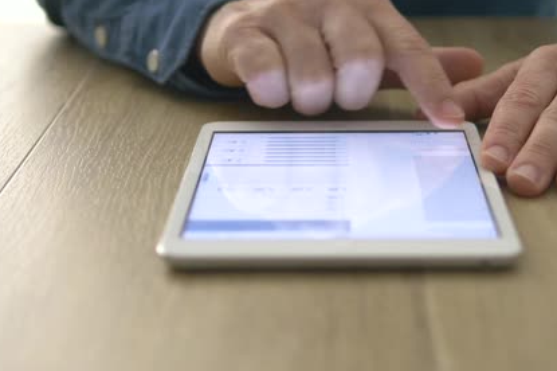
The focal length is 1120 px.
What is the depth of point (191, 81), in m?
0.58
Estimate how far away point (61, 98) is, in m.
0.58
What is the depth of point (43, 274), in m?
0.43
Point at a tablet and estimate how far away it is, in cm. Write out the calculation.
Location: (337, 196)
Endpoints: (176, 196), (503, 202)
Apparent span = sqrt((503 - 176)^2 + (202 - 196)^2) = 327 px
Physical span ≈ 13.4 cm
Depth = focal length * physical span / apparent span = 1120 * 13.4 / 327 = 45.9 cm
